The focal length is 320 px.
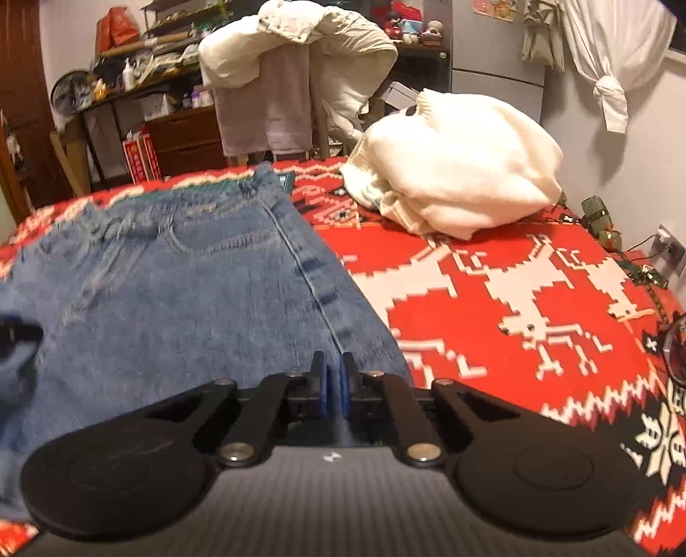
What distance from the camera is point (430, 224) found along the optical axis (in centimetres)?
26.7

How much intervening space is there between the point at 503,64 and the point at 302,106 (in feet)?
3.38

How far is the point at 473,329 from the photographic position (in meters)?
0.19

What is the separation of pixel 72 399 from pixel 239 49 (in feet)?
2.53

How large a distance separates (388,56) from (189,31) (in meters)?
1.47

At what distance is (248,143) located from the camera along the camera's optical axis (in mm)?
856

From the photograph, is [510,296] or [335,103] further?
[335,103]

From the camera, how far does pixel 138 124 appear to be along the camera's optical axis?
1657mm

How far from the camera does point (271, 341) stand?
18.1 centimetres

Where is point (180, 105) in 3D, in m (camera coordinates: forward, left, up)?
(1.470, 0.857, 1.005)

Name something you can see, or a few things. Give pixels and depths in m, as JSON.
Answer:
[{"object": "red cover", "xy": [514, 300], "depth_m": 0.206}, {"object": "jeans", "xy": [179, 291], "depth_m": 0.222}]

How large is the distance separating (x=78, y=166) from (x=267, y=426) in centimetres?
277.6

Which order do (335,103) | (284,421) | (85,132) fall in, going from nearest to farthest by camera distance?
(284,421), (335,103), (85,132)

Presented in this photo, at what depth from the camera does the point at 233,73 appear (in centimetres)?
65.1

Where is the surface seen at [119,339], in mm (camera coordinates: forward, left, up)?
(184, 146, -40)

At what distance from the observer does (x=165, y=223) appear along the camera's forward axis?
306mm

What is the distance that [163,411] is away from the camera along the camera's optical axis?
68mm
